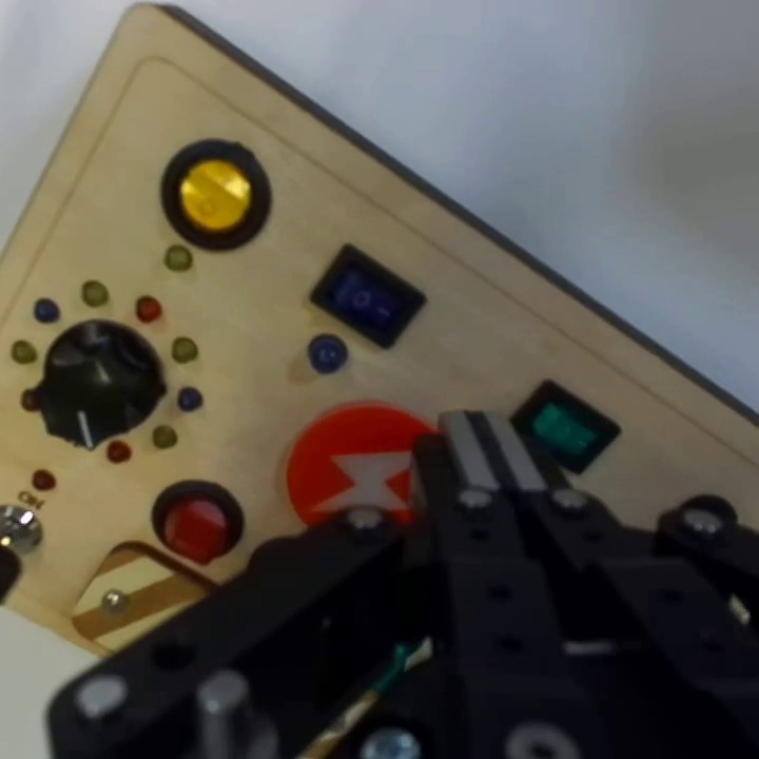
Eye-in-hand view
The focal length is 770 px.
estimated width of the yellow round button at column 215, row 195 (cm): 1.5
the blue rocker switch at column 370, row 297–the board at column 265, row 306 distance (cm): 2.3
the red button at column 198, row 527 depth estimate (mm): 182
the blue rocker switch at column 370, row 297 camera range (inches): 6.4
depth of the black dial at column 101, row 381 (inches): 6.4
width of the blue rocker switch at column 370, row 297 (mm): 15
